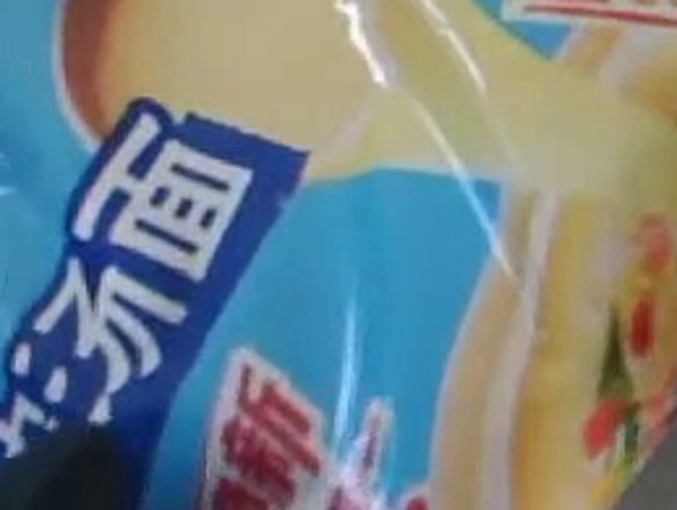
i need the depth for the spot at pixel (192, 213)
Somewhere near 12.0 cm.
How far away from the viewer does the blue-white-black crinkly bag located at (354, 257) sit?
I'd estimate 11.2 cm.
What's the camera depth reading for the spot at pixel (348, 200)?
11.3 cm, roughly.
